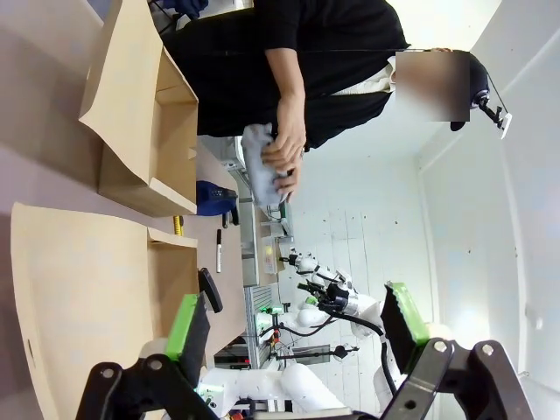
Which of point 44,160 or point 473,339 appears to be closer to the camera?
point 44,160

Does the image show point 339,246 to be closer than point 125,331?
No

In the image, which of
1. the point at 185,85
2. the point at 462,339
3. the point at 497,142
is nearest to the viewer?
the point at 185,85

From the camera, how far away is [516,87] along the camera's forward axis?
1.504 meters

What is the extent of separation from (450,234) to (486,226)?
604 millimetres

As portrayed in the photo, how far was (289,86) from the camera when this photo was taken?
1.994ft

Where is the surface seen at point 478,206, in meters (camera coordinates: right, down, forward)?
(1.554, -0.067, 2.154)

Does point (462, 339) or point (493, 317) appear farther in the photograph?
point (462, 339)

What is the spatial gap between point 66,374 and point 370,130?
10.094ft

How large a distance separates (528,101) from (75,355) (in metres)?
2.233

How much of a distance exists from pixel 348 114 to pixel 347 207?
2463mm

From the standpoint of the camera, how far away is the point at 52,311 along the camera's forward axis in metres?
0.207

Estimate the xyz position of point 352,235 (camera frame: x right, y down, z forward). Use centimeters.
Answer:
(72.9, 21.3, 314.2)

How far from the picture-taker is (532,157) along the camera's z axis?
57.84 inches

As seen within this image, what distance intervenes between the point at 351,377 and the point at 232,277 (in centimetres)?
266.8

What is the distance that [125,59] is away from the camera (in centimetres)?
28.8

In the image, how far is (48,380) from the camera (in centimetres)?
18.0

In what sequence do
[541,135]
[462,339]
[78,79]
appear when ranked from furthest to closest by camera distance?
[462,339] > [541,135] > [78,79]

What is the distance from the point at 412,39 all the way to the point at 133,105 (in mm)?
2281

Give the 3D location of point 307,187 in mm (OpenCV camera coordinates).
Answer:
(294, -285, 3345)

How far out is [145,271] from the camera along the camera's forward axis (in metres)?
0.361

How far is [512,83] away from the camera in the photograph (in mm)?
1542

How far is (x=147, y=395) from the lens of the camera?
88 mm
